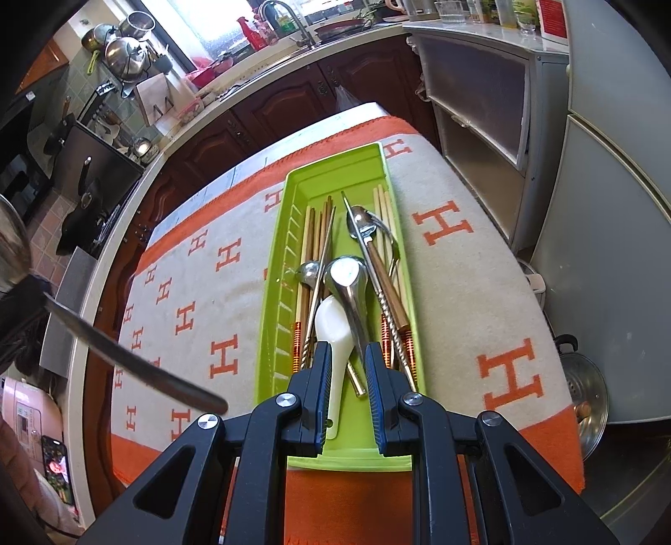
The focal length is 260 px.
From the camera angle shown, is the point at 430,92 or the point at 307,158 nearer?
the point at 307,158

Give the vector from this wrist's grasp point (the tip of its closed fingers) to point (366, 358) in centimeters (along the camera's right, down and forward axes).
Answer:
(0.7, -0.6, -2.0)

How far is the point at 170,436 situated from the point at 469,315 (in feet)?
1.199

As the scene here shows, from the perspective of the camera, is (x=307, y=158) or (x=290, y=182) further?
(x=307, y=158)

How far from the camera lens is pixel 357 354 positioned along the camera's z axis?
0.193m

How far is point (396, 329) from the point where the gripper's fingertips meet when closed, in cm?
5.9

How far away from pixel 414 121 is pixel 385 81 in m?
0.232

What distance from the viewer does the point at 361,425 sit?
172 mm

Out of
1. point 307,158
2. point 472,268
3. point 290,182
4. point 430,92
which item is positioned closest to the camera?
point 472,268

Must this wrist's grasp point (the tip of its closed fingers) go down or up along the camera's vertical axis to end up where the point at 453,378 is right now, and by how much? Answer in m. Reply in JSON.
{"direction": "down", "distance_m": 0.028}

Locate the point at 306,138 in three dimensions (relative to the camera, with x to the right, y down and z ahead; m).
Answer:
(-0.078, -0.286, 0.429)

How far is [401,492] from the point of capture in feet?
0.451

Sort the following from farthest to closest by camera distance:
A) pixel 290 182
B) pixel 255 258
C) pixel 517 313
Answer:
pixel 255 258, pixel 290 182, pixel 517 313

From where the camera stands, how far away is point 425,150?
0.291 meters

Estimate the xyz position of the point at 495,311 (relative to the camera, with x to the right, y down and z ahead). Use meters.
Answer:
(0.113, 0.017, 0.174)

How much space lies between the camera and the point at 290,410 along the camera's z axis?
0.074m

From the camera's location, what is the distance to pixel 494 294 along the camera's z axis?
7.09 inches

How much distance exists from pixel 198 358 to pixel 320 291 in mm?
184

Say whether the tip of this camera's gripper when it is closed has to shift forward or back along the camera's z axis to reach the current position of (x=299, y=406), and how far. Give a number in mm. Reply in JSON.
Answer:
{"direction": "back", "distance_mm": 53}

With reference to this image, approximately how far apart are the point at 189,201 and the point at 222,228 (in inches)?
10.83

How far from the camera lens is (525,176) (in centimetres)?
48.0

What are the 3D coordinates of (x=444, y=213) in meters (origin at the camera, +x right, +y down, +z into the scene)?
(0.095, -0.073, 0.231)

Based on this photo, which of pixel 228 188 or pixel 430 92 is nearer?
pixel 228 188

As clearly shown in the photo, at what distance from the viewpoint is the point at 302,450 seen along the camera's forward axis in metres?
0.066

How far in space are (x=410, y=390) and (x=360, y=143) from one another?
1.184ft

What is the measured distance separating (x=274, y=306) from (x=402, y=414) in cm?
15.8

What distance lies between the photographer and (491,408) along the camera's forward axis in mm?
144
